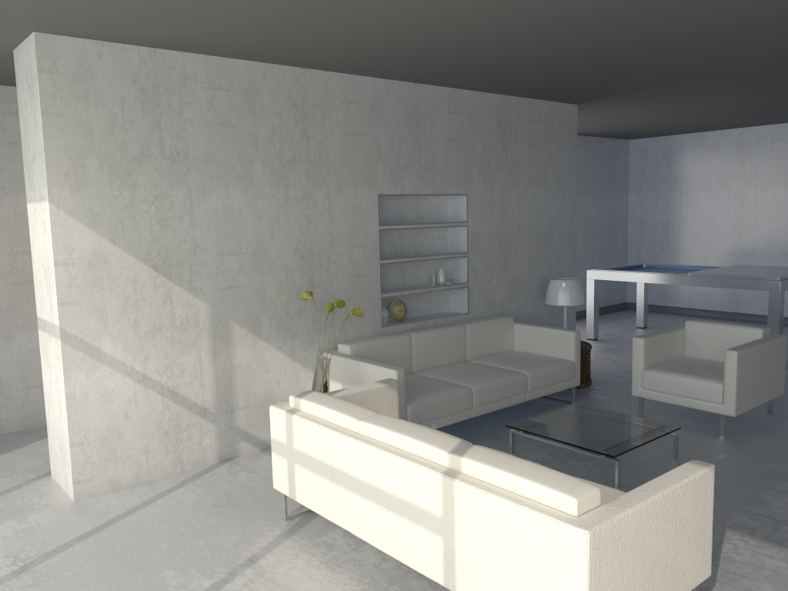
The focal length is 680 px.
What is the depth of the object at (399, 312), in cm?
532.4
